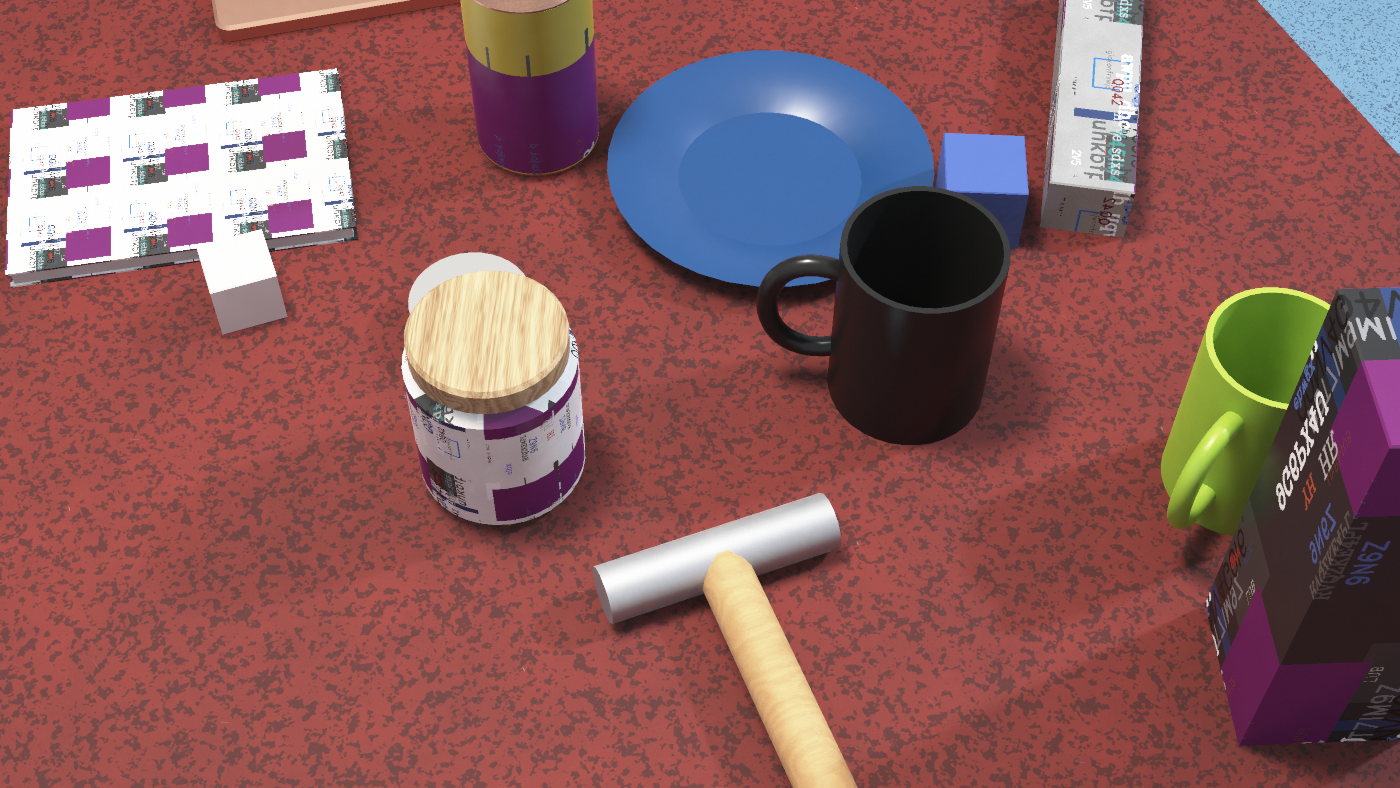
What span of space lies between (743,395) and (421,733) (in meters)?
0.23

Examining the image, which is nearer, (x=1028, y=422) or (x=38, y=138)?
(x=1028, y=422)

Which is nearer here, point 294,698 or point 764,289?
point 294,698

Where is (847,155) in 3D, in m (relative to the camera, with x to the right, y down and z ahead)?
(0.079, -0.128, 1.021)

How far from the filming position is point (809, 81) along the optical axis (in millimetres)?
1044

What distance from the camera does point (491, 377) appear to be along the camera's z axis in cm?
80.7

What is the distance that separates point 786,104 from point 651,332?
0.565 feet

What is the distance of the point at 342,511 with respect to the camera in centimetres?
88.5

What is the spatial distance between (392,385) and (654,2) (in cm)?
30.7

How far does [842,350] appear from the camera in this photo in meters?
0.89

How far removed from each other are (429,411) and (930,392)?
231mm

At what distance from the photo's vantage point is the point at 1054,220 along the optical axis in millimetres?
989

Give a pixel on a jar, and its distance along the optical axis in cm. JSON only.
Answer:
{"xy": [494, 397], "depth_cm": 80.2}

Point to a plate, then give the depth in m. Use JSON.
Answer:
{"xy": [759, 160], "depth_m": 1.018}

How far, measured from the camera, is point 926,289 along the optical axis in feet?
3.05

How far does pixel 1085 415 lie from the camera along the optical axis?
92.1cm

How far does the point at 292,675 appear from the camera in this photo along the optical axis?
833 mm

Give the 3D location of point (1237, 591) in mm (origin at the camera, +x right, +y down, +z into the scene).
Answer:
(229, 84, 809)
